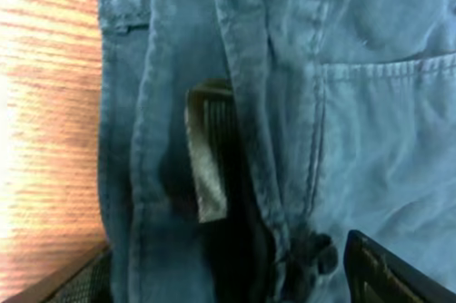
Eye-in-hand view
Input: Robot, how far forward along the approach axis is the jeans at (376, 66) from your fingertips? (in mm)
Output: 90 mm
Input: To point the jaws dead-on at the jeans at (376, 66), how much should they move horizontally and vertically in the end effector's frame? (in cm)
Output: 7.4 cm right, 3.8 cm up
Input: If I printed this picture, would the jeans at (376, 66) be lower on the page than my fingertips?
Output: no
